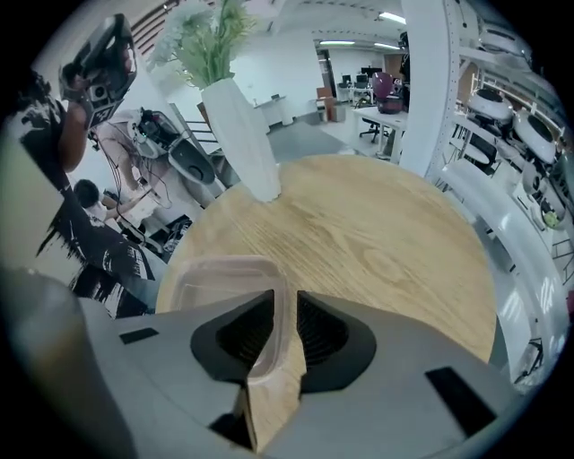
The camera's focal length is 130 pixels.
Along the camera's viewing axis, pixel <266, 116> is 287.2cm out.
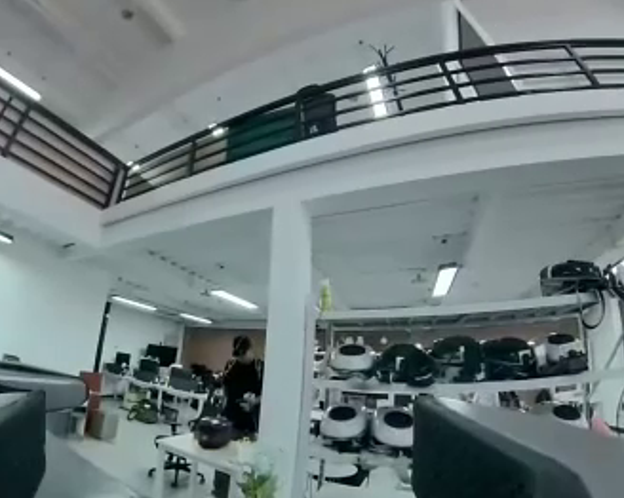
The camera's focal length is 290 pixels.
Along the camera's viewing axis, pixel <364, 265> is 385.8cm out.
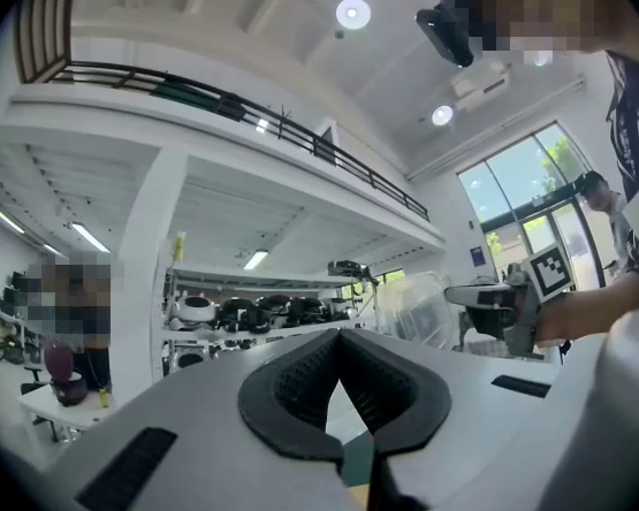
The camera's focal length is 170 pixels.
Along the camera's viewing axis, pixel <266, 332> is 112.5cm out.
